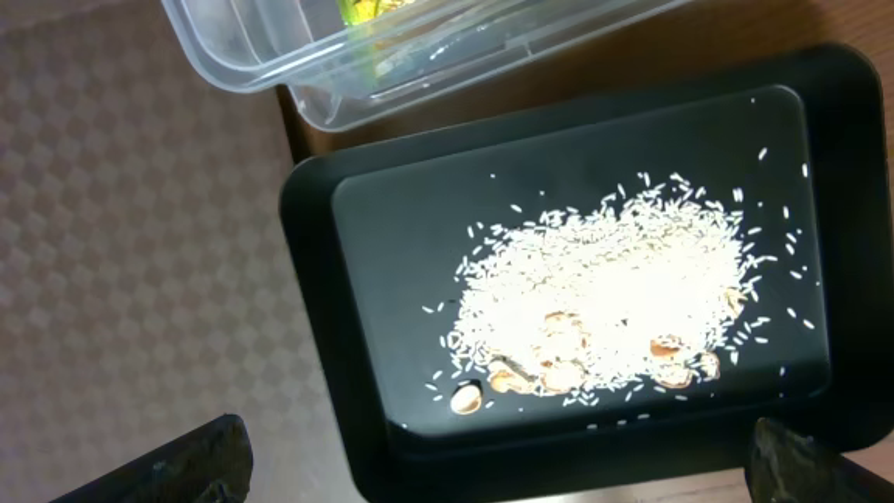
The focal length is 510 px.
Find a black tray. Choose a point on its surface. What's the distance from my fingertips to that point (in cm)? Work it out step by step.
Where the fingertips would meet: pixel (491, 462), depth ≈ 9.5 cm
Black tray: pixel (384, 201), depth ≈ 26.9 cm
Ahead = object depth − fingertip depth = 26.9 − 9.5 = 17.4 cm
Right of the fingertips ≈ -5.8 cm
Down from the fingertips ≈ -7.5 cm
Total distance = √(ahead² + right² + down²) = √(17.4² + (-5.8)² + (-7.5)²) = 19.8 cm
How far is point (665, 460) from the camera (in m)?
0.264
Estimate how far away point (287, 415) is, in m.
0.296
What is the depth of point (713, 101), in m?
0.248
